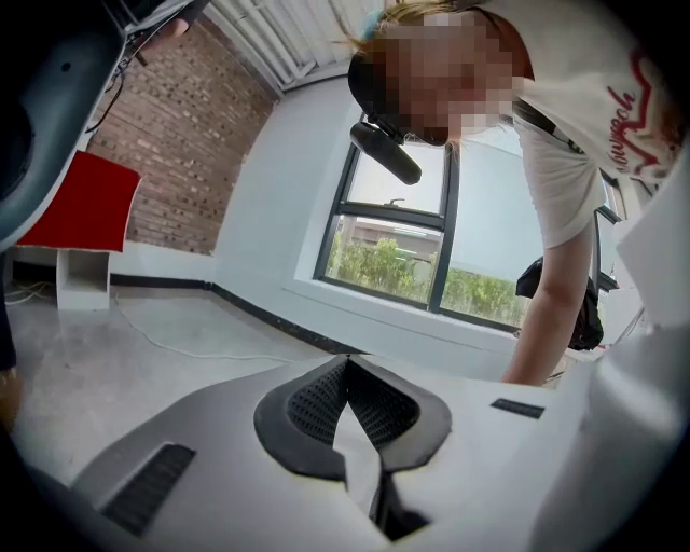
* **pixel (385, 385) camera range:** 7.4 cm.
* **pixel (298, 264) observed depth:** 108.4 cm.
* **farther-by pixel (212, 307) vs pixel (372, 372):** 96.1 cm.
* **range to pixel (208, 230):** 133.2 cm.
